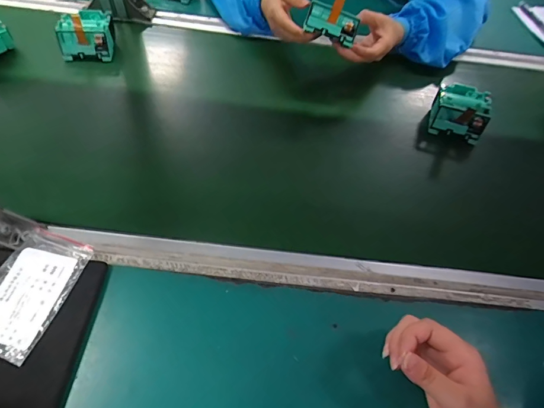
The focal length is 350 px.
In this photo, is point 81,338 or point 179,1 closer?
point 81,338

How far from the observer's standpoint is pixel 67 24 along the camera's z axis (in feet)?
1.77

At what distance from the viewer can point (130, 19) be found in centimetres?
61.5

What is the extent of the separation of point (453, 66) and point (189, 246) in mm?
523

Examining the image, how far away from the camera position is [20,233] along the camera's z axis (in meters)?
0.39

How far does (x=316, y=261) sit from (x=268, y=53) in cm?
39.0

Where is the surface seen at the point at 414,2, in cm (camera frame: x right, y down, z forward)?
(23.4, -33.0, 57.7)

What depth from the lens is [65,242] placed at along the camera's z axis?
0.37m

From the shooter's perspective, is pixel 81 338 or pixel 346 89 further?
pixel 346 89

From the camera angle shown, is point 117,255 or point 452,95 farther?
point 452,95

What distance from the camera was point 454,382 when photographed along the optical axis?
0.878ft

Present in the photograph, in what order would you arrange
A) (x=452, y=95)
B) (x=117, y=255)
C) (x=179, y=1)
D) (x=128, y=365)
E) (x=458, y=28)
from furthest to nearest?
(x=179, y=1)
(x=458, y=28)
(x=452, y=95)
(x=117, y=255)
(x=128, y=365)

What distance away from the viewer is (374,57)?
521mm

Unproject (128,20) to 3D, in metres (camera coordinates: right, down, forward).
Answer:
(-0.251, -0.322, 0.617)

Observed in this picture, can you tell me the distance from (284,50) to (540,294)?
504 mm

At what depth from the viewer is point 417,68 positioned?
580 millimetres

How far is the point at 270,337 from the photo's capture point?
1.145 ft

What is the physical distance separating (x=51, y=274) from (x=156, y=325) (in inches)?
4.65

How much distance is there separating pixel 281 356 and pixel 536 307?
0.936 ft

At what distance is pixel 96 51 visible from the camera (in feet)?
1.80

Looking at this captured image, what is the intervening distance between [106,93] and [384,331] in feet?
1.55

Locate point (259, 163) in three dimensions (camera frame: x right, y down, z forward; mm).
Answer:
(-21, -67, 586)

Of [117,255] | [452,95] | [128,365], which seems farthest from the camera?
[452,95]
